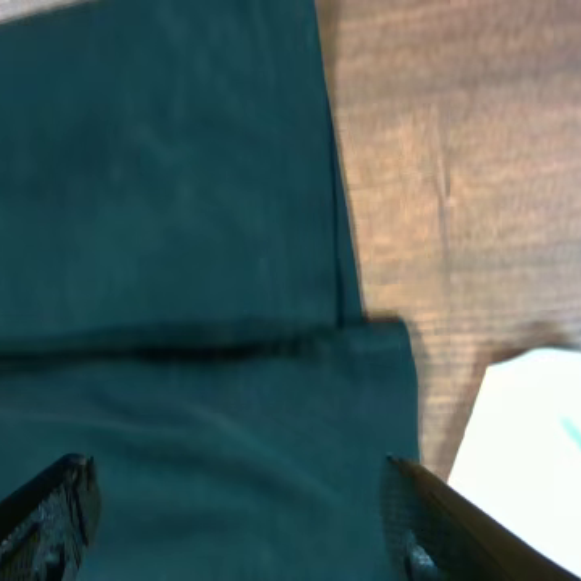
How long is a straight line from the fingertips to the dark cloth at (238, 443)?
A. 0.119 meters
B. 0.056 meters
Answer: A.
